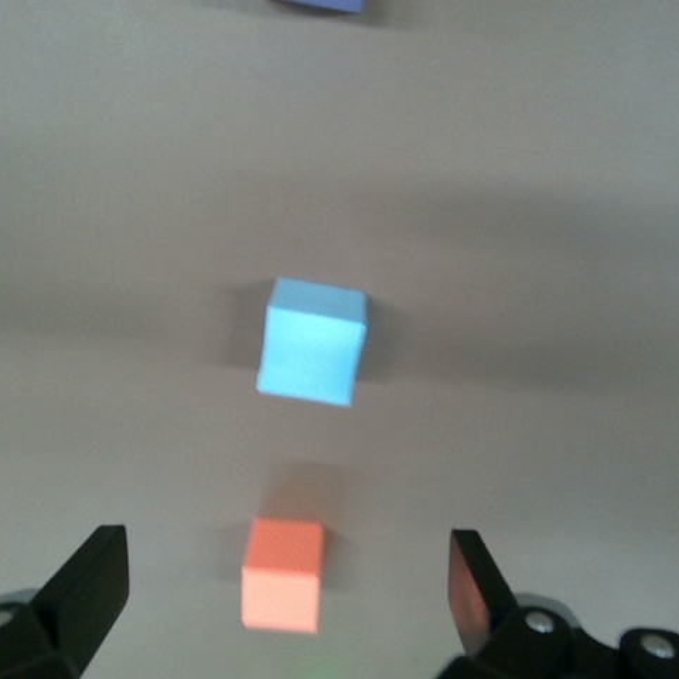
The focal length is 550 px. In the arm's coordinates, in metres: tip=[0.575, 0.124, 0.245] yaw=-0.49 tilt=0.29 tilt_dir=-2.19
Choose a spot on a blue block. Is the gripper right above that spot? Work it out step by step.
Blue block: at (311, 343)
Going straight down, the gripper lands at: (320, 316)
Gap right in the picture ≈ -0.005 m
Gap up in the picture ≈ -0.016 m
Picture right, in the arm's axes = (cos(yaw), sin(yaw)) = (cos(-0.49), sin(-0.49)) = (0.882, -0.471)
Picture up, in the arm's axes = (-sin(yaw), cos(yaw)) = (0.471, 0.882)
Move = gap right × picture right + gap up × picture up = -0.005 × (0.882, -0.471) + (-0.016) × (0.471, 0.882) = (-0.012, -0.012) m
Goal = tip + move = (0.575, 0.124) + (-0.012, -0.012) = (0.563, 0.112) m
Length of the move = √((-0.012)² + (-0.012)²) = 0.017 m
Lined up (within 0.02 m)? 0.017 < 0.02, so yes
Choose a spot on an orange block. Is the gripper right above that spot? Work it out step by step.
Orange block: at (282, 573)
Going straight down, the gripper lands at: (320, 316)
Gap right in the picture ≈ -0.035 m
Gap up in the picture ≈ -0.217 m
Picture right, in the arm's axes = (cos(yaw), sin(yaw)) = (cos(-0.49), sin(-0.49)) = (0.882, -0.471)
Picture up, in the arm's axes = (-sin(yaw), cos(yaw)) = (0.471, 0.882)
Move = gap right × picture right + gap up × picture up = -0.035 × (0.882, -0.471) + (-0.217) × (0.471, 0.882) = (-0.133, -0.175) m
Goal = tip + move = (0.575, 0.124) + (-0.133, -0.175) = (0.442, -0.051) m
Length of the move = √((-0.133)² + (-0.175)²) = 0.220 m
Lined up (within 0.02 m)? 0.220 ≥ 0.02, so no
